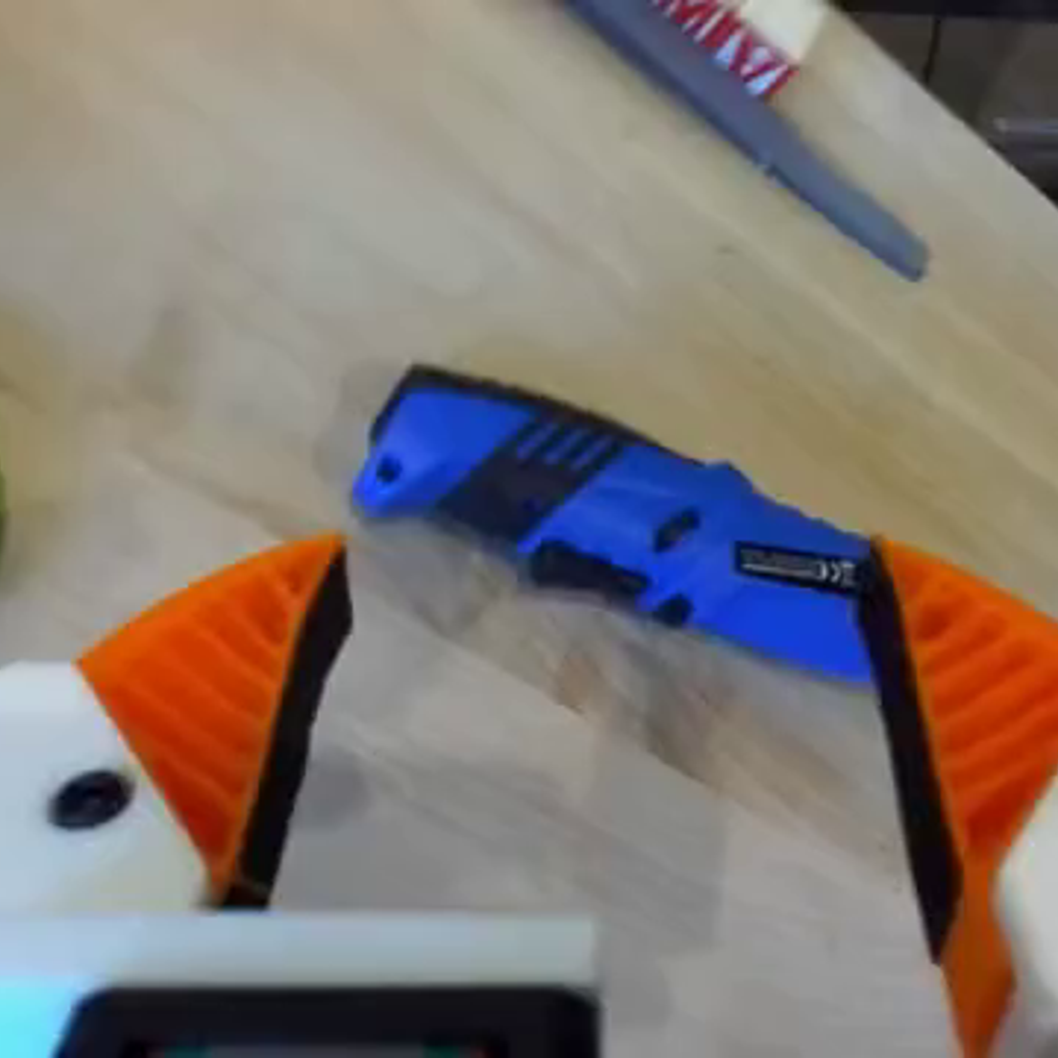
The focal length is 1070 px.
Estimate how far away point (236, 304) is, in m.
0.31
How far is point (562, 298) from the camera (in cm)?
35.7
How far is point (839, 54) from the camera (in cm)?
44.4
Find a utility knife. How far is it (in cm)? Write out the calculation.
Pixel: (609, 536)
Edges: (605, 597), (661, 449)
Size in the image = √((661 − 605)² + (597 − 449)²) = 158 px
Physical size ≈ 4.6 cm
Distance = focal length × physical size ÷ size in the image = 1070 × 4.6 ÷ 158 = 31.2 cm
